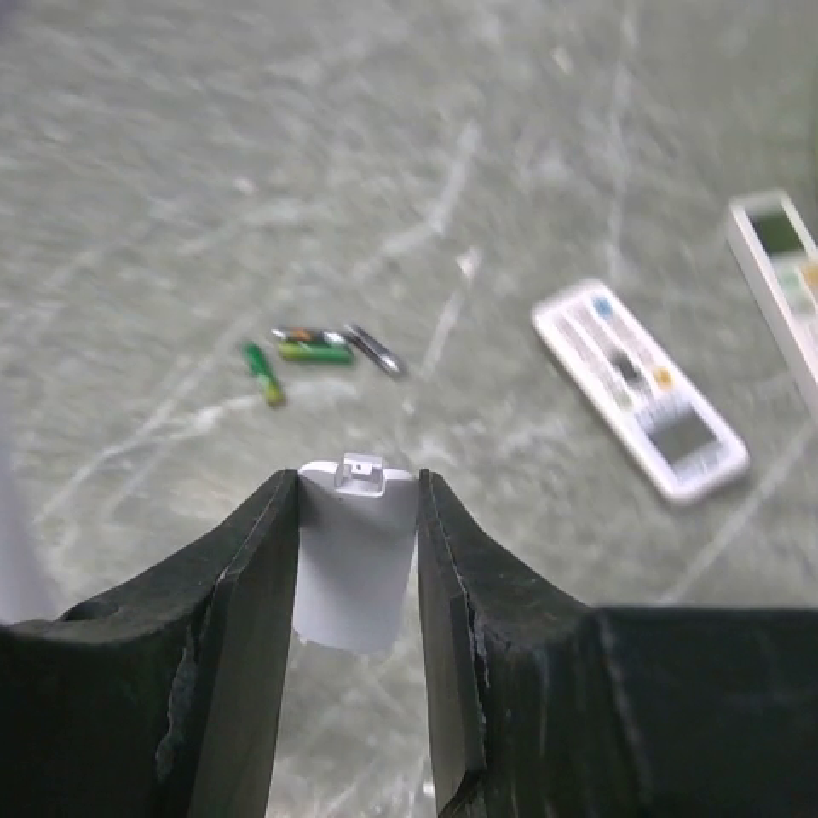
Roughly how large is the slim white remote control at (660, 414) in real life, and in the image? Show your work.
Actual size: about 13.4 cm
Opposite edges: (565, 290), (716, 486)
Size in pixels = sqrt((716 - 565)^2 + (486 - 290)^2) = 247 px
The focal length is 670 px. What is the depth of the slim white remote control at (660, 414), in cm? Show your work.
Distance = focal length * actual size / size in pixels = 670 * 13.4 / 247 = 36.3 cm
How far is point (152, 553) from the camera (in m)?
0.376
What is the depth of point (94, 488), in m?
0.398
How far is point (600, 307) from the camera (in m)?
0.377
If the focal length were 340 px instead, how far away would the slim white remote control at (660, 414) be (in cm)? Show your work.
Distance = focal length * actual size / size in pixels = 340 * 13.4 / 247 = 18.4 cm
